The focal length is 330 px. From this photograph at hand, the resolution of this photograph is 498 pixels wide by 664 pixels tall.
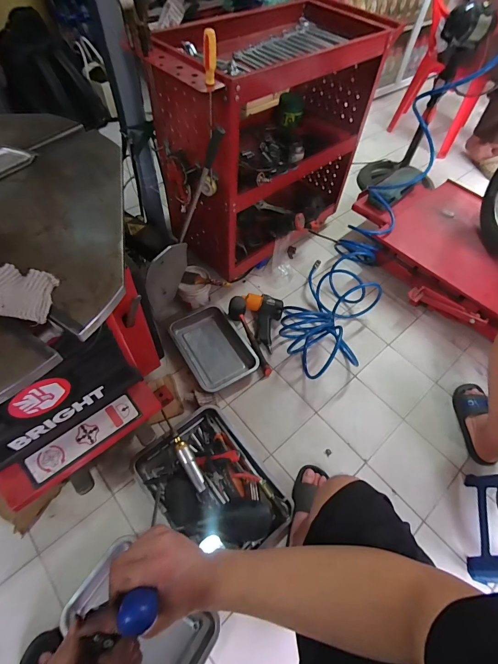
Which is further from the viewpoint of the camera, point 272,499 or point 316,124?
point 316,124

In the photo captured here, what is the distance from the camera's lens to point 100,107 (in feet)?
6.367

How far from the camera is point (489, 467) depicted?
1.002 metres

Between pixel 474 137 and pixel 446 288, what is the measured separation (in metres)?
1.450

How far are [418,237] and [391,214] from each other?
14.6cm

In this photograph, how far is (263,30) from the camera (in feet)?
3.584

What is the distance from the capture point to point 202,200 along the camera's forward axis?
1067mm

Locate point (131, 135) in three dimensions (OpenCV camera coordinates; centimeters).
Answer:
(-38.9, -65.3, 108.4)

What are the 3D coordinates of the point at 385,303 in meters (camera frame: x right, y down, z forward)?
(0.559, -0.117, 1.337)

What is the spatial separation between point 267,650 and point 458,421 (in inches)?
33.17

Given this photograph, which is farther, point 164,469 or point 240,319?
point 240,319

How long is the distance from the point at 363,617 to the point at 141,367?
0.769 meters

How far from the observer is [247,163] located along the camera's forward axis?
1160 millimetres

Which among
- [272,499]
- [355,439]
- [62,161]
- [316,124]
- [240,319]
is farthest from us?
[316,124]

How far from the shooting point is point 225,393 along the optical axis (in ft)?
3.449

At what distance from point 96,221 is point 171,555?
1.370 feet

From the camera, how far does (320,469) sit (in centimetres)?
95.5

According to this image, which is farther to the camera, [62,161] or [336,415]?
[336,415]

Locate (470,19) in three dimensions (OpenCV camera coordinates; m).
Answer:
(0.859, -1.210, 1.265)

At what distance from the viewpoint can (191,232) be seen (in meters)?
1.212

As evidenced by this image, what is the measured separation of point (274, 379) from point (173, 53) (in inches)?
36.67

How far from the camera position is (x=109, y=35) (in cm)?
88.2

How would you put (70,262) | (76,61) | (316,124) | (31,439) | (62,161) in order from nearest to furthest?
(70,262) → (62,161) → (31,439) → (316,124) → (76,61)
